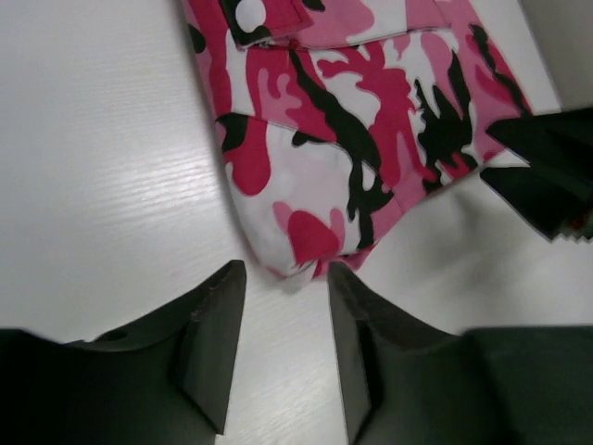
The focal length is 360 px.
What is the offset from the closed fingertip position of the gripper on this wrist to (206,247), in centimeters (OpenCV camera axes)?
(-6.0, -0.2, 10.7)

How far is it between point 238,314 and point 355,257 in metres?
0.174

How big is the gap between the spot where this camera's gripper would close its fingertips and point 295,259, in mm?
99

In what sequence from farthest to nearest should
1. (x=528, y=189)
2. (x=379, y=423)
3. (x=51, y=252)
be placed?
1. (x=528, y=189)
2. (x=51, y=252)
3. (x=379, y=423)

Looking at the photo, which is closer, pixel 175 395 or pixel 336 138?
pixel 175 395

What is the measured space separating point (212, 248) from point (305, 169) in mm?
88

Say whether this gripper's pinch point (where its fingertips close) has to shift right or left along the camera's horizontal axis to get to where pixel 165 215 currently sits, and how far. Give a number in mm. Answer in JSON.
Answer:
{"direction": "left", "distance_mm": 86}

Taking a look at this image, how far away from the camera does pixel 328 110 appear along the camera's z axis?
27.7 cm

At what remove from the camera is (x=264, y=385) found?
25.5 centimetres

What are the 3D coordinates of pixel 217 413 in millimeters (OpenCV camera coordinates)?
(-22, 50, 98)

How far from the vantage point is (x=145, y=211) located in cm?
24.4

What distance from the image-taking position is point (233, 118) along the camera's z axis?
255 mm

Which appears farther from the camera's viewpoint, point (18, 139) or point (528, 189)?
point (528, 189)

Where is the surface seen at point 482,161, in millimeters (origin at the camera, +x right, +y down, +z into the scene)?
(164, -59, 322)

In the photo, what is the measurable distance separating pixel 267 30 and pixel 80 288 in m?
0.216

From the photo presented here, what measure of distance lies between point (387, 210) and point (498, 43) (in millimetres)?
312

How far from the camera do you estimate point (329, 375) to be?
0.275 meters

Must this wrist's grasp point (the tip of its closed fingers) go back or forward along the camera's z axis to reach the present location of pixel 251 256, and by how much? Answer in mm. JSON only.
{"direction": "forward", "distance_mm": 119}

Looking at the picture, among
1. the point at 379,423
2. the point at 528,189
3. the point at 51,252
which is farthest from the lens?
the point at 528,189

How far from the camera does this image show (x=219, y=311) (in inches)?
3.92

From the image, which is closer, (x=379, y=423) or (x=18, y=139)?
(x=379, y=423)

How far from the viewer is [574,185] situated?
0.222 metres

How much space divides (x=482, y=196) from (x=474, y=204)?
0.052 ft

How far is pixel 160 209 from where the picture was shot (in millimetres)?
249

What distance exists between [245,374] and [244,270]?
0.138 metres

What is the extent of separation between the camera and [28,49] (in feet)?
0.767

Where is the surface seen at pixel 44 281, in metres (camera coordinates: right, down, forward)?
(-0.152, 0.032, 0.215)
